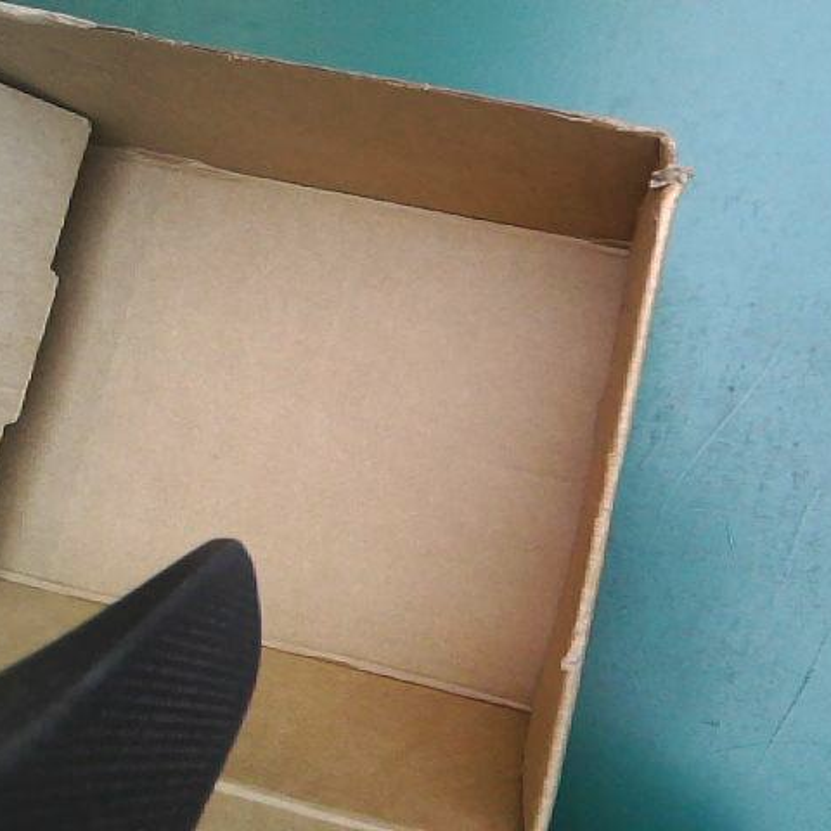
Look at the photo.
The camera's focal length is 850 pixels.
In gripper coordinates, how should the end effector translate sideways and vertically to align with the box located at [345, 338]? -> left 3.1 inches; down 1.3 inches
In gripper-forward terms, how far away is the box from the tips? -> 8.5 inches
